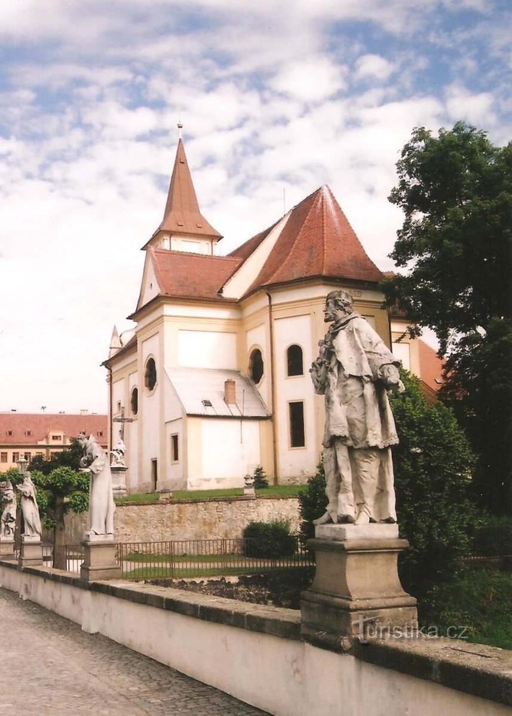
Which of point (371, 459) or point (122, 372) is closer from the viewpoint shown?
point (371, 459)

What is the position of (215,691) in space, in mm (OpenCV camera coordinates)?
(-368, 3022, 6457)

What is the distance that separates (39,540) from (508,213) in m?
18.0

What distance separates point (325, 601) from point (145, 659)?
13.4 ft

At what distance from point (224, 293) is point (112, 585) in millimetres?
28467

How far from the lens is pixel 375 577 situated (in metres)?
4.78

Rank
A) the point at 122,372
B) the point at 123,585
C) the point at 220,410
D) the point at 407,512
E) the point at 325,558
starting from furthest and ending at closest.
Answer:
the point at 122,372 > the point at 220,410 > the point at 407,512 > the point at 123,585 > the point at 325,558

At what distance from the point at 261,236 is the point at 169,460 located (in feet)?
51.0

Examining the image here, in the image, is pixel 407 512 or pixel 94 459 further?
pixel 407 512

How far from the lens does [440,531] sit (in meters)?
20.0

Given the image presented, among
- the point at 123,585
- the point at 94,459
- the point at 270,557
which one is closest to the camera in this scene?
the point at 123,585

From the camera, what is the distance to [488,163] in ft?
84.8

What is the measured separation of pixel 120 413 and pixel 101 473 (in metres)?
33.4

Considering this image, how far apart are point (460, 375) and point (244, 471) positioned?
11.9 metres

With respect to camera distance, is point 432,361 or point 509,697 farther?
point 432,361

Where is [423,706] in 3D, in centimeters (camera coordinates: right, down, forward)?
(93, 195, 397)

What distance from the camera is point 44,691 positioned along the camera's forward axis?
263 inches

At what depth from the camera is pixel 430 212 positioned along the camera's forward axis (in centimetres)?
2792

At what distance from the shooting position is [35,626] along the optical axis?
36.7 ft

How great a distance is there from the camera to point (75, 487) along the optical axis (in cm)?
2445

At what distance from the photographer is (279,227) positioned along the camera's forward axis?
39625 mm

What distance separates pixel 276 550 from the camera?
25547mm

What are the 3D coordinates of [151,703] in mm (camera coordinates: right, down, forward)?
(-903, 2991, 6160)
